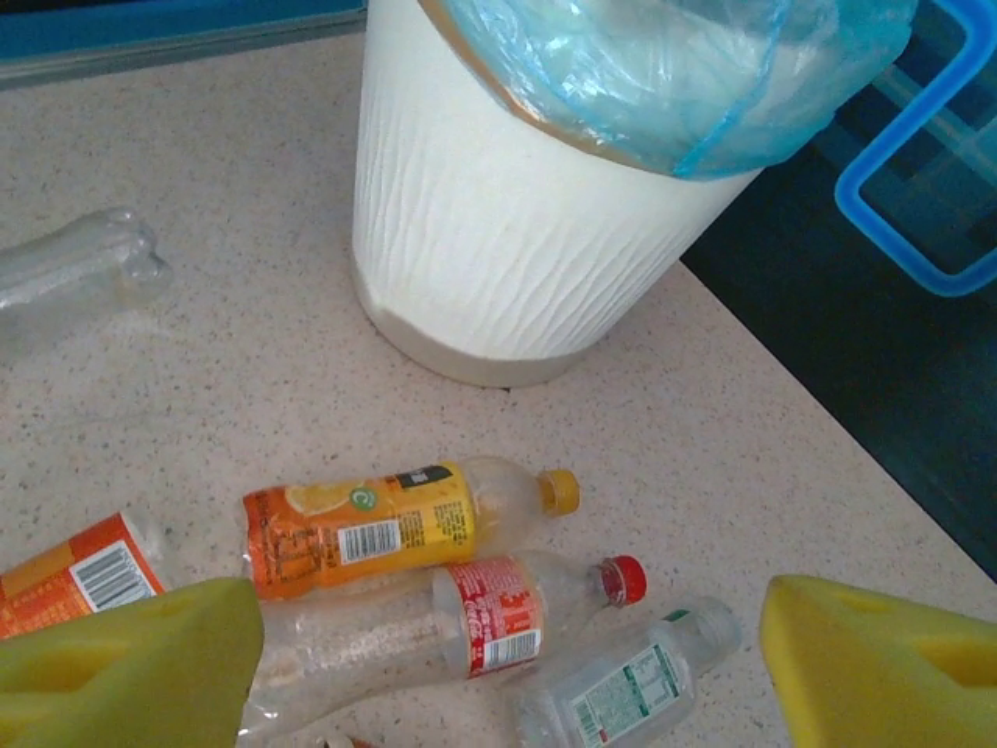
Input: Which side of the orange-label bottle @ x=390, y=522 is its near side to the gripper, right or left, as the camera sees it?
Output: right
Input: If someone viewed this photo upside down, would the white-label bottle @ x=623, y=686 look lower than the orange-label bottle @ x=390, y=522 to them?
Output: no
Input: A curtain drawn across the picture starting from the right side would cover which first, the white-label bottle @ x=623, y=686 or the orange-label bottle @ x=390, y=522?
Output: the white-label bottle
